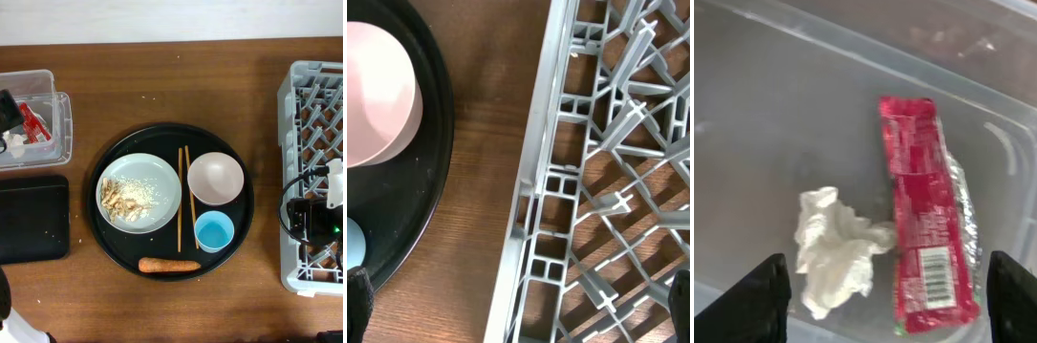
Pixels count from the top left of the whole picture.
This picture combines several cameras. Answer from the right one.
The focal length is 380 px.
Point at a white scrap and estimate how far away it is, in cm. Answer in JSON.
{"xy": [833, 255], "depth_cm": 18.7}
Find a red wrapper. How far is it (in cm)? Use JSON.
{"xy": [918, 214], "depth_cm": 21.4}
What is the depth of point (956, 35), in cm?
24.4
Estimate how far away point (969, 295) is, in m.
0.21
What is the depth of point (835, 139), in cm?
23.9
